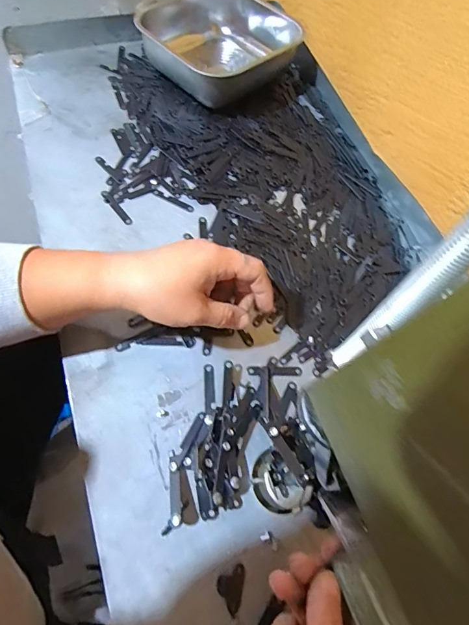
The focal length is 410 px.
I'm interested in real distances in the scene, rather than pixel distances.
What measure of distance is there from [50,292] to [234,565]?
0.805 feet

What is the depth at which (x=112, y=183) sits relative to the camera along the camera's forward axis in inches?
17.52

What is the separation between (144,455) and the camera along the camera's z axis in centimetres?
35.3

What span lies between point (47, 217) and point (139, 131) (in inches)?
6.41

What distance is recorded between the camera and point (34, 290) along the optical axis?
28.7 centimetres

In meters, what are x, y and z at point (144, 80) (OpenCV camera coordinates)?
(-0.124, -0.320, 0.517)

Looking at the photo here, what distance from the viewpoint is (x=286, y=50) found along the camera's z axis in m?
0.45

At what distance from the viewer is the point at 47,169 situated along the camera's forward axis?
1.431 feet

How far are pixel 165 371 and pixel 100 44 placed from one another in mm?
470

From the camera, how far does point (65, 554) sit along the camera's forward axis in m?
0.61

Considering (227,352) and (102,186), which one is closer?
(227,352)

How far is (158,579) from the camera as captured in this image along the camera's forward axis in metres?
0.33

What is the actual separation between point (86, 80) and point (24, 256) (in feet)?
1.15

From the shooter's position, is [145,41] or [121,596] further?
[145,41]

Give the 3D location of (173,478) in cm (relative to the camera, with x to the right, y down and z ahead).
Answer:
(-5.0, 12.9, 34.4)

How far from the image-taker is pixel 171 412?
0.37m

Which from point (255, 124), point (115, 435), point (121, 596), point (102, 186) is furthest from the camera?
point (255, 124)

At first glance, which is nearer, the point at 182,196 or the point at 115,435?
the point at 115,435

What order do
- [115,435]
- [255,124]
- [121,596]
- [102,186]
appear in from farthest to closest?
1. [255,124]
2. [102,186]
3. [115,435]
4. [121,596]

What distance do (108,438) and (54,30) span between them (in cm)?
52.6

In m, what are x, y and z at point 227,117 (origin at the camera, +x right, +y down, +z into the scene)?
(-0.009, -0.249, 0.486)

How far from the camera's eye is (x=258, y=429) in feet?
1.24

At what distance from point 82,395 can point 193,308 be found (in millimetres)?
134
